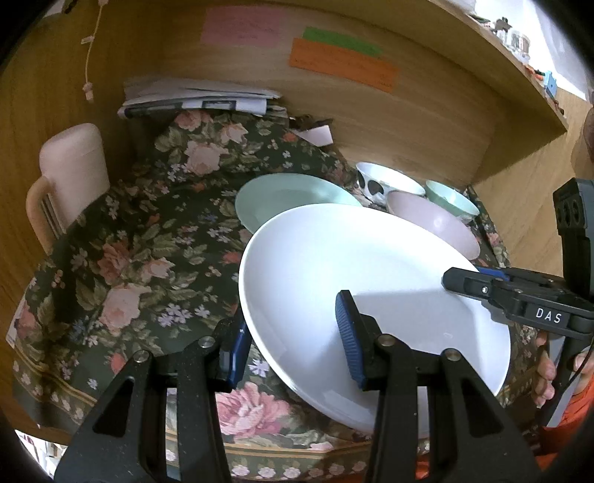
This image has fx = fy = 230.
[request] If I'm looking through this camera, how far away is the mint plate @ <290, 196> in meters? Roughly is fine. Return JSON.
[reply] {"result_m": 0.35}
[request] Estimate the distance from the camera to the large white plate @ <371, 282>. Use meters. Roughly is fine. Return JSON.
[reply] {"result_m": 0.16}
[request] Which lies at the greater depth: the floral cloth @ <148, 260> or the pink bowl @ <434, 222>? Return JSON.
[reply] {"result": "pink bowl"}
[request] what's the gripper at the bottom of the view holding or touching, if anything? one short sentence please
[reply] it appears to be holding a big white plate.
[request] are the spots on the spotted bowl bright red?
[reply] no, they're black
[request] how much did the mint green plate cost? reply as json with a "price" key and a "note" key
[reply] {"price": null, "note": "can't tell the price from the photo"}
